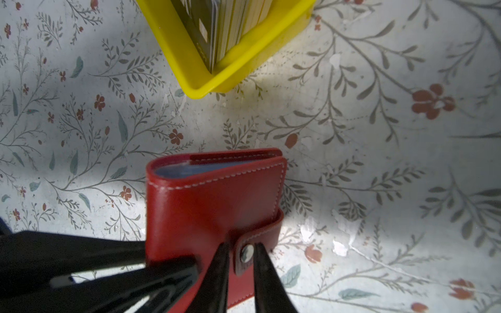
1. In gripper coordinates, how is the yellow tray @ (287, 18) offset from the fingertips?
right 21 mm / up 104 mm / forward 41 mm
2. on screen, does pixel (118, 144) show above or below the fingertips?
above
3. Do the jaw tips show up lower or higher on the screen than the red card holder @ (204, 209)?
lower
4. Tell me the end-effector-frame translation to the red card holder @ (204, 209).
left 17 mm / up 33 mm / back 4 mm
